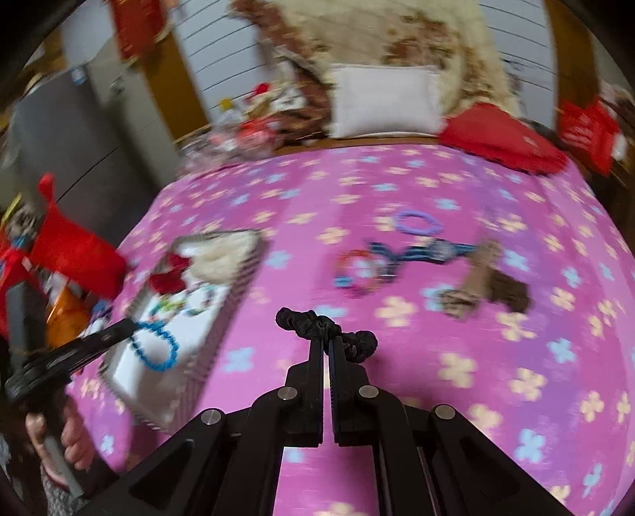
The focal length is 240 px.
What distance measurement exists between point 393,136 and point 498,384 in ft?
2.65

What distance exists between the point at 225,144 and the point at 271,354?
3.093ft

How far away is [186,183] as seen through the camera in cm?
75.5

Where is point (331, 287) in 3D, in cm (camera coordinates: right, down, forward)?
(1.5, 0.9, 32.1)

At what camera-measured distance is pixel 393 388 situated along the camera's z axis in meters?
0.22

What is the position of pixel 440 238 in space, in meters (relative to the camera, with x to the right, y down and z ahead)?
(0.181, -0.064, 0.331)

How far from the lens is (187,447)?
0.165 feet

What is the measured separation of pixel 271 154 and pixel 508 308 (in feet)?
2.78

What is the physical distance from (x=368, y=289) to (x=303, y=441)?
0.25 metres

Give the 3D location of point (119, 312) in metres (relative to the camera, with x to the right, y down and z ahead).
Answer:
(-0.446, 0.069, 0.406)

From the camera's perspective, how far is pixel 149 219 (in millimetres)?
639

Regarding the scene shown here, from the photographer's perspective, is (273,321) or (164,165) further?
(164,165)

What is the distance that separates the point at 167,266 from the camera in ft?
1.39

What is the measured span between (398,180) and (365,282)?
0.28m

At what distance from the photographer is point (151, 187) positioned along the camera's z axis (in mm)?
1404

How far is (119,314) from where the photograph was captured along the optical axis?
0.40m

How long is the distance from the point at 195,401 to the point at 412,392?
0.25m

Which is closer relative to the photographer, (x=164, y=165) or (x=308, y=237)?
(x=308, y=237)

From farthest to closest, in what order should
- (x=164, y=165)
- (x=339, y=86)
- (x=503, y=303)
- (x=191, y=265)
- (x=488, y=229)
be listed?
1. (x=164, y=165)
2. (x=339, y=86)
3. (x=191, y=265)
4. (x=488, y=229)
5. (x=503, y=303)

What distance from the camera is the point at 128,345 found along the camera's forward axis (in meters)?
0.34

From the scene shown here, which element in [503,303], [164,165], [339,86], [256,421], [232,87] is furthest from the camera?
[164,165]

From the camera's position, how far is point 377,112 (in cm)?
69.4

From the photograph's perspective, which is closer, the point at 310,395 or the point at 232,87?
the point at 310,395
